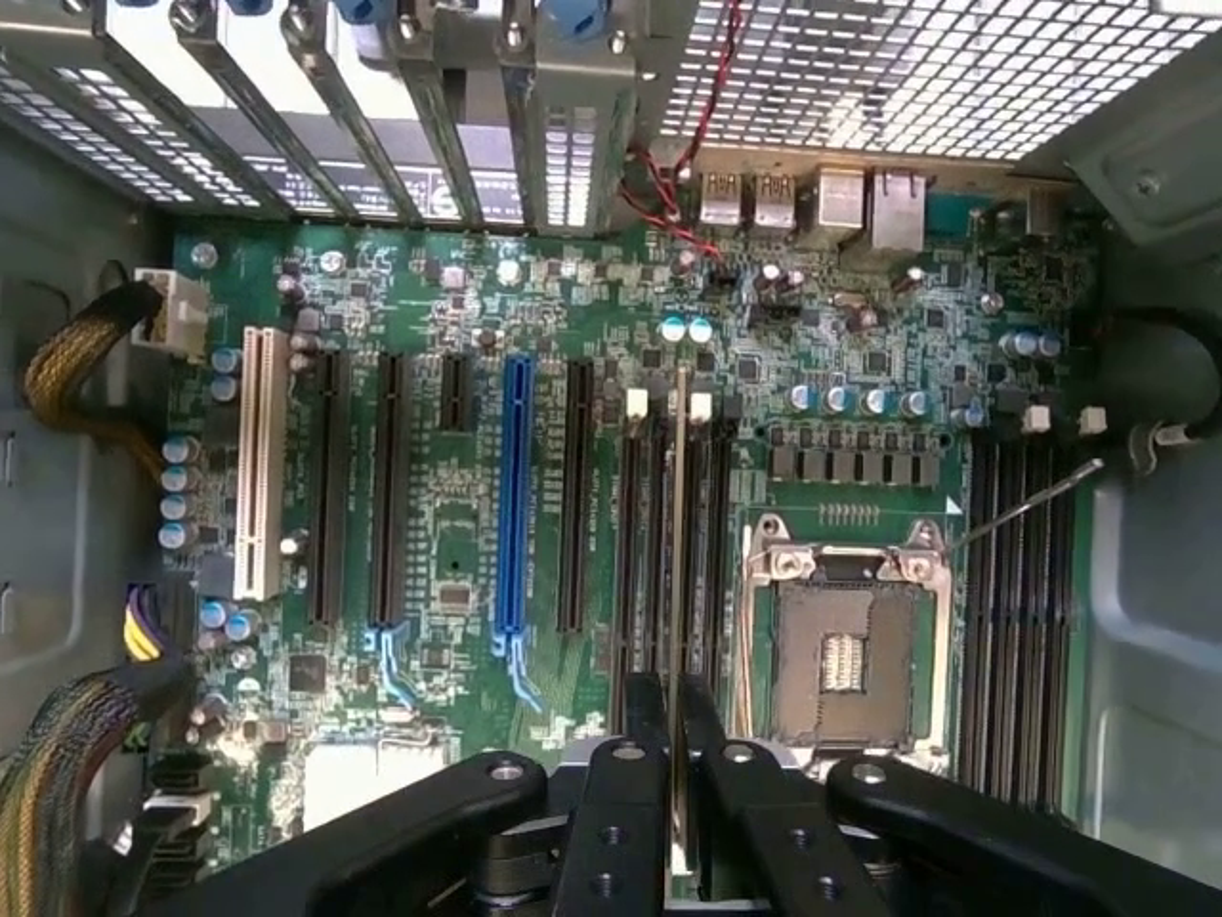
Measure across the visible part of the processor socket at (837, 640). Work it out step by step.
Real size ≈ 6.3 cm
Endpoints: (775, 638), (949, 646)
Apparent size = √((949 - 775)² + (646 - 638)²) = 174 px
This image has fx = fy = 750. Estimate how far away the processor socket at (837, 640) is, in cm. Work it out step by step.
Depth = focal length × real size / apparent size = 750 × 6.3 / 174 = 27.2 cm
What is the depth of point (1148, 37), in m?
0.161
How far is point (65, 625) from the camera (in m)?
0.212
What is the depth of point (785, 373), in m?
0.261
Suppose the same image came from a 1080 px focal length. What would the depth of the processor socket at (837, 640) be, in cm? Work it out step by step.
Depth = focal length × real size / apparent size = 1080 × 6.3 / 174 = 39.1 cm
